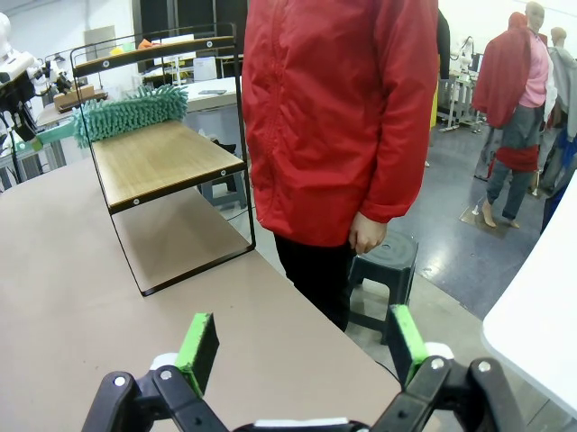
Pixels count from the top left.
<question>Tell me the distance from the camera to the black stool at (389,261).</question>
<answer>122.2cm</answer>
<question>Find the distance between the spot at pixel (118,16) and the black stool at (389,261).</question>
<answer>648.6cm</answer>
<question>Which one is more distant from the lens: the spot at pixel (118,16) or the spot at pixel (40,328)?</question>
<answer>the spot at pixel (118,16)</answer>
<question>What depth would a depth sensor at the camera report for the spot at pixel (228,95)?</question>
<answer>177.6cm</answer>
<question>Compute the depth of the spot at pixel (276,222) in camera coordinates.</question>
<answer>68.5cm</answer>
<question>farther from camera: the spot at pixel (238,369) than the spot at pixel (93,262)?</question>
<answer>no</answer>
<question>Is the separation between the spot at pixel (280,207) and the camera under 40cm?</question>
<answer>no</answer>
